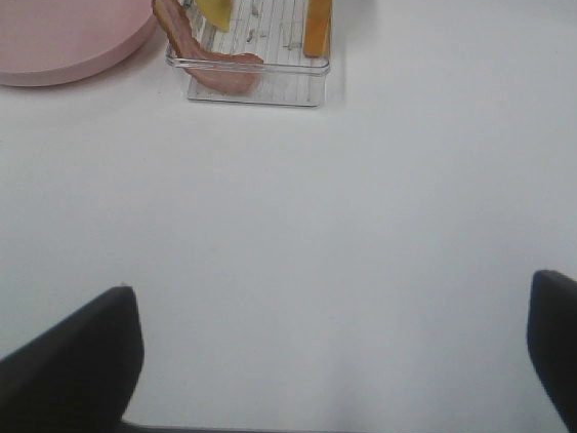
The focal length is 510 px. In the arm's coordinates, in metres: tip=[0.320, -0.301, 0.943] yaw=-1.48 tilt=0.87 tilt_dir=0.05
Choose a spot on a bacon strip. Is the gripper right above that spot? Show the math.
Bacon strip: pixel (169, 13)
Where the gripper would land: (300, 406)
Error right in the image ≈ -0.112 m
Error up in the image ≈ 0.283 m
Image right, in the arm's axes = (cos(yaw), sin(yaw)) = (cos(-1.48), sin(-1.48)) = (0.091, -0.996)
Image up, in the arm's axes = (-sin(yaw), cos(yaw)) = (0.996, 0.091)
Move = error right · image right + error up · image up = -0.112 · (0.091, -0.996) + 0.283 · (0.996, 0.091) = (0.272, 0.137) m
New position = tip + move = (0.320, -0.301) + (0.272, 0.137) = (0.592, -0.164) m
Length of the move = √(0.272² + 0.137²) = 0.305 m
Lined up (within 0.02 m)? 0.305 ≥ 0.02, so no
